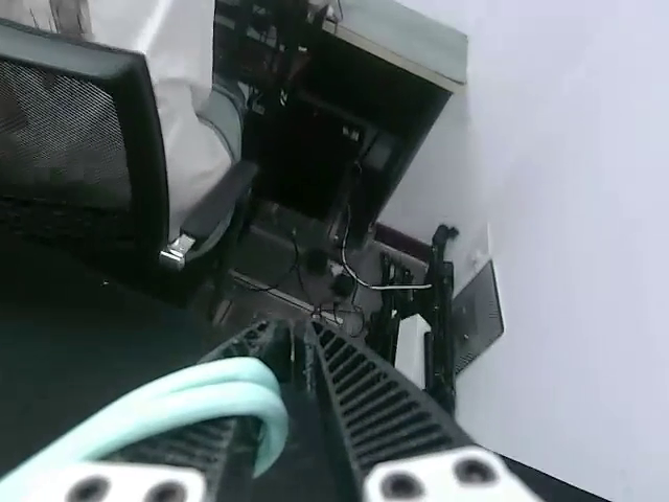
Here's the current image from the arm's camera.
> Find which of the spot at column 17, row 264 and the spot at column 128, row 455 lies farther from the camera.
The spot at column 17, row 264.
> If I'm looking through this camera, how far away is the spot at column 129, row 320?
38.3 cm.
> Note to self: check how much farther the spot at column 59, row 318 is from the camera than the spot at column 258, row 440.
26.5 cm.
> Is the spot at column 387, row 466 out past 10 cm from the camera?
No.
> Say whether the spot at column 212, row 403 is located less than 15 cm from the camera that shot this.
Yes.
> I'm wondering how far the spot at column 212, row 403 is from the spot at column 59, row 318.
33.5 cm.
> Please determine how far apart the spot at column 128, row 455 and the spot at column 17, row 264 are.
37.8 cm.
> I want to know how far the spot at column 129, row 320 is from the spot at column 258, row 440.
32.0 cm.
